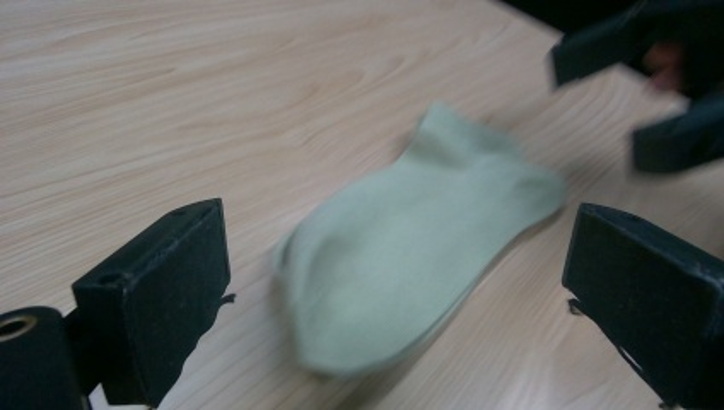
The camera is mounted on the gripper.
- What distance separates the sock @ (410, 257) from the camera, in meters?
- 0.181 m
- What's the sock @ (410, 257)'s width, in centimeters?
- 7.6 cm
